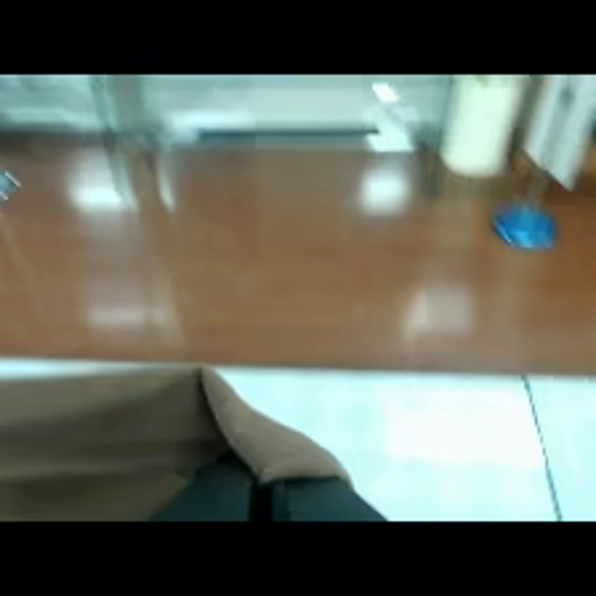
(1) Has the spot at pixel (336,498) got more than 6.9 cm of space between it and the camera?
Solution: yes
